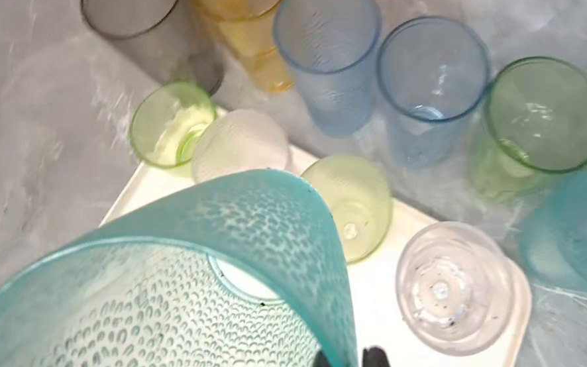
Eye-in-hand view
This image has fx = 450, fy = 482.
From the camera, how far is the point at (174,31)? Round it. It's roughly 0.37 m from the lens.
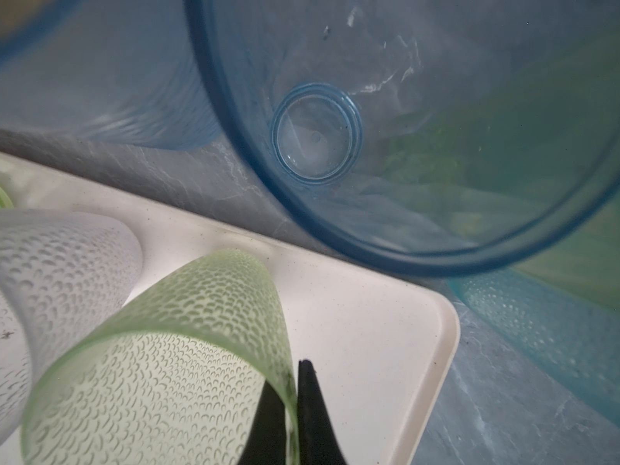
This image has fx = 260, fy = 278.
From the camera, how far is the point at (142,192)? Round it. It's roughly 0.16 m from the lens.
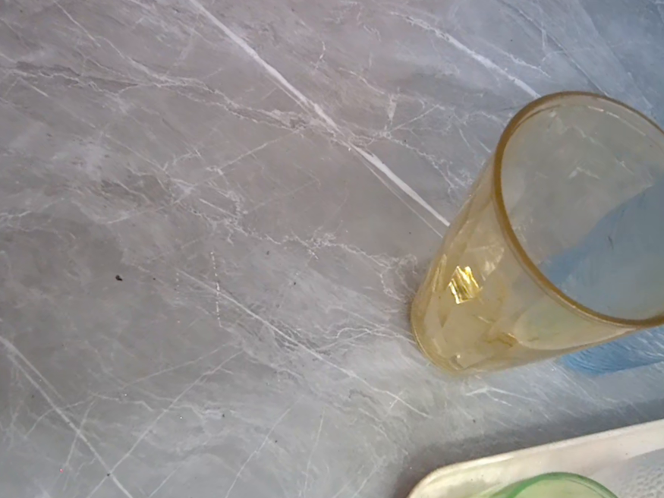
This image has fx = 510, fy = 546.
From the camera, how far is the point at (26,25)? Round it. It's roughly 0.33 m from the lens.
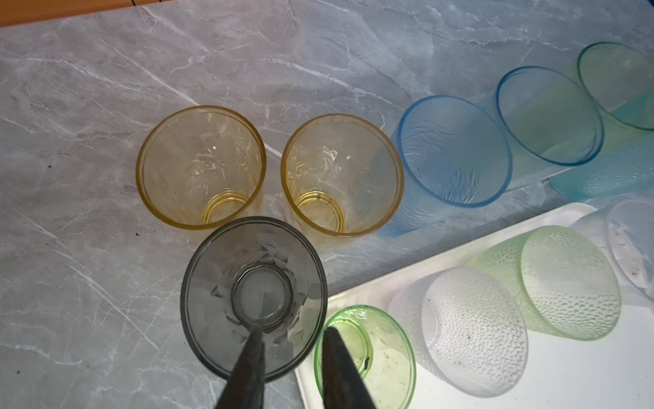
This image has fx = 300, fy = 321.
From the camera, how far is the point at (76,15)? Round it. It's roughly 0.37 m from the lens.
